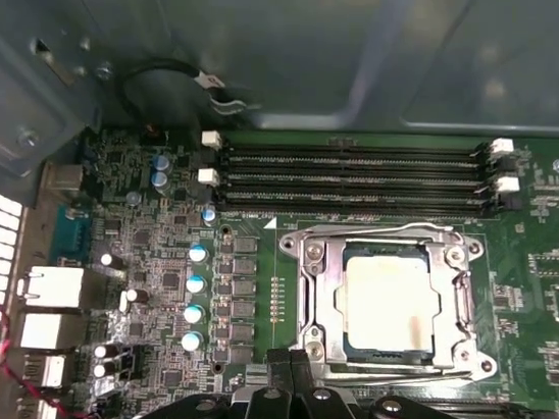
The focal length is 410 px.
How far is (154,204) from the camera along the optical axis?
0.209 m

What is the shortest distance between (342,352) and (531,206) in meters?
0.127

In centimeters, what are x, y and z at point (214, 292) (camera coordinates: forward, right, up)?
(19.8, -3.2, -4.0)

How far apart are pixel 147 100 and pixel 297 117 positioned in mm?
78

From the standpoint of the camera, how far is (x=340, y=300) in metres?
0.193

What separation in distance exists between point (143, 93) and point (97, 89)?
20 mm

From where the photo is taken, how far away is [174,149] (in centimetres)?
21.8

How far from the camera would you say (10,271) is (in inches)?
6.36

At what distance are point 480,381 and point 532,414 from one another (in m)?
0.022

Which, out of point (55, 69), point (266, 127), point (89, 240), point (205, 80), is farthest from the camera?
point (266, 127)

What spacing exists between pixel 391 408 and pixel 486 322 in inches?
4.49

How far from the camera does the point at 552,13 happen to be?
14.0 cm

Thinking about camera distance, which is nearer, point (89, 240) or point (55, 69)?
point (55, 69)

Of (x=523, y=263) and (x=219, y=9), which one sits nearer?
(x=219, y=9)

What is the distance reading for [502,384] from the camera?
0.627 feet

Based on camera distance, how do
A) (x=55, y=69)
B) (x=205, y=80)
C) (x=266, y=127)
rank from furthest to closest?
(x=266, y=127) → (x=205, y=80) → (x=55, y=69)

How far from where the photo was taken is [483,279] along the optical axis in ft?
0.669

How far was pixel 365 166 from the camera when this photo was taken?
21.6 cm

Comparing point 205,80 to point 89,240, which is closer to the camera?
point 205,80

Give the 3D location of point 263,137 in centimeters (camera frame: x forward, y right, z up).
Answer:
(22.0, -0.9, 3.9)

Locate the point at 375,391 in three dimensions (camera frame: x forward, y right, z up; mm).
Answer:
(187, 44, -84)

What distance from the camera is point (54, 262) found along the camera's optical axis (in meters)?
0.191

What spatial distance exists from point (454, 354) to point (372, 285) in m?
0.048
